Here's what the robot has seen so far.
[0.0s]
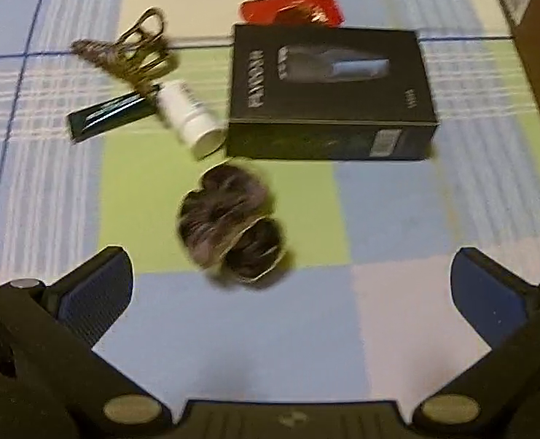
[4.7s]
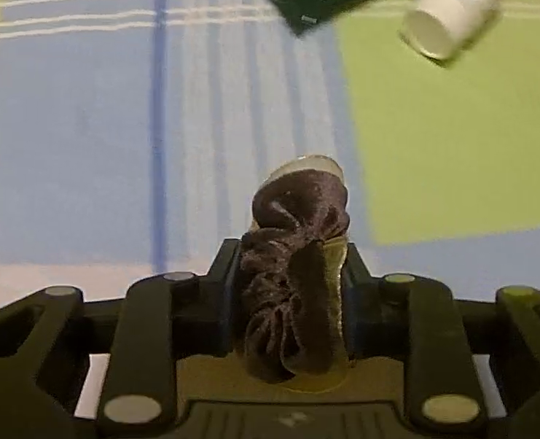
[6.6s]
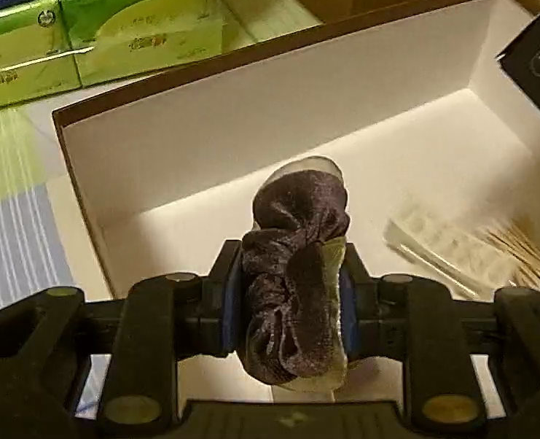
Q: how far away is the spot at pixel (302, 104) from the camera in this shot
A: 36.3 cm
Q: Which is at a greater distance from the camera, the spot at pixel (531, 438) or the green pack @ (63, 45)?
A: The green pack @ (63, 45)
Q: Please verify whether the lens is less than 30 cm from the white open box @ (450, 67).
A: No
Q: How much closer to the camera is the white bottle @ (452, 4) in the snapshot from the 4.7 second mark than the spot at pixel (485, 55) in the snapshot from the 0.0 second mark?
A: 20.1 cm
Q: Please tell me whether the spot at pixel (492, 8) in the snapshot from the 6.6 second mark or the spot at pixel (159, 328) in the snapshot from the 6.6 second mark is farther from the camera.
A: The spot at pixel (492, 8) in the snapshot from the 6.6 second mark
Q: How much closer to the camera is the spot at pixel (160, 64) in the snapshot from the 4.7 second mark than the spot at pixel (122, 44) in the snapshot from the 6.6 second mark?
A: 21.7 cm
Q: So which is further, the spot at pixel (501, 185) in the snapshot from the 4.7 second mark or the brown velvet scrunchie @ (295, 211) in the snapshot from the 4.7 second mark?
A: The spot at pixel (501, 185) in the snapshot from the 4.7 second mark
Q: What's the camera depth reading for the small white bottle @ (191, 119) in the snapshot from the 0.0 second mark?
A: 32.4 cm
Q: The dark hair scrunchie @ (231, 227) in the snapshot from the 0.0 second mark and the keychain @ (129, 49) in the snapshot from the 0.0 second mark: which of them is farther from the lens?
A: The keychain
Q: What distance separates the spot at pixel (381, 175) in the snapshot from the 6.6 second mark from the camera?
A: 40.1 cm
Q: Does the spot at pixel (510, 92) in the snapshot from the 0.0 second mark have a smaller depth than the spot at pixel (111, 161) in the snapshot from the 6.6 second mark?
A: No
